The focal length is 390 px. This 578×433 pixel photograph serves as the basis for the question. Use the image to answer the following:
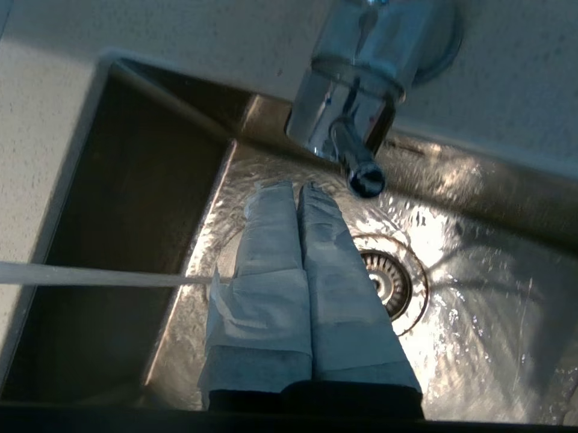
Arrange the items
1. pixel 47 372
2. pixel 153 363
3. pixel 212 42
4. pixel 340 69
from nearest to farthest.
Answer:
pixel 340 69, pixel 212 42, pixel 47 372, pixel 153 363

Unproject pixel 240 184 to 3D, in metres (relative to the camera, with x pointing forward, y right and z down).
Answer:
(0.526, -0.067, -0.043)

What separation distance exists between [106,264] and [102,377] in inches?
6.38

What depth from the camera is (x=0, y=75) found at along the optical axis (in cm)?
37.8

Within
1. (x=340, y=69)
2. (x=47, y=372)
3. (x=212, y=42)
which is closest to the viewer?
(x=340, y=69)

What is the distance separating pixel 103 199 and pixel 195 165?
0.133 m

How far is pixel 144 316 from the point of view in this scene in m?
0.503

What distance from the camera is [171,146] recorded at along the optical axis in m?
0.438

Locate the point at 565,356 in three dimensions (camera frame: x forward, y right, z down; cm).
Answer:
(37.9, 25.4, 13.0)

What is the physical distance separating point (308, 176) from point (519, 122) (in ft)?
0.996

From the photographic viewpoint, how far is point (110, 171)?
0.377 m

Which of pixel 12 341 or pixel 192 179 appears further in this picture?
pixel 192 179

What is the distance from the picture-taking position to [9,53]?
1.235ft

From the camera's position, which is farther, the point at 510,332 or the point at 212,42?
the point at 510,332

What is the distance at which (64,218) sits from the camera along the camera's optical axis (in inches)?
13.80

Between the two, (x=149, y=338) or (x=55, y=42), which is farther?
(x=149, y=338)

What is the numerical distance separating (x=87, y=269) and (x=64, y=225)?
0.209 ft

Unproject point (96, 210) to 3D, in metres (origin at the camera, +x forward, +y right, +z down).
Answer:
(0.379, -0.195, -0.006)

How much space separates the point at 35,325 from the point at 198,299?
0.210m

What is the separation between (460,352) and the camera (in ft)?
1.352

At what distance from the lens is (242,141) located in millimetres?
517

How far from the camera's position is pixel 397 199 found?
453mm

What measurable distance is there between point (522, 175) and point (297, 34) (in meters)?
0.166
